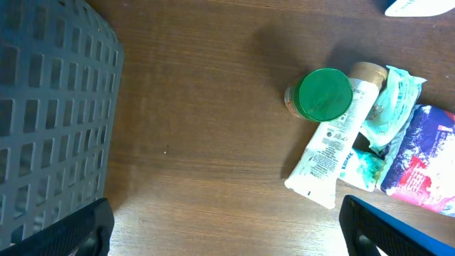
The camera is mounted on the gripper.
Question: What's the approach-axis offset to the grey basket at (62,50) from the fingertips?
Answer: 5.5 in

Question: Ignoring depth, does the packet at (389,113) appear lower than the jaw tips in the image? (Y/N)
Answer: N

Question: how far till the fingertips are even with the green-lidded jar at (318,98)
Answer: 7.7 in

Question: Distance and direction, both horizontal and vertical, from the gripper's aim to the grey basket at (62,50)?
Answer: 5.8 in to the left; 1.8 in up

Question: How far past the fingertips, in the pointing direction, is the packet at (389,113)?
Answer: 8.8 in

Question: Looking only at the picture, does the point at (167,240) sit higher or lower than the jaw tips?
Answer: lower

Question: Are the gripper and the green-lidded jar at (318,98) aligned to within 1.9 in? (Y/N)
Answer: N

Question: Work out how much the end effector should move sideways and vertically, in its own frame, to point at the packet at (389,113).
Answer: 8.8 in to the right; 1.9 in down

